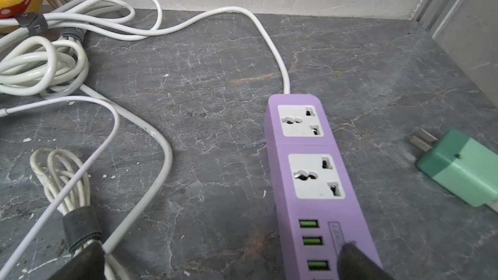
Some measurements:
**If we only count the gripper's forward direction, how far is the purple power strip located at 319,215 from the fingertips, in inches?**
Around 1.9 inches

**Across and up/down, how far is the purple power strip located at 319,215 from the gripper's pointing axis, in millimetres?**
Right 61 millimetres, down 34 millimetres

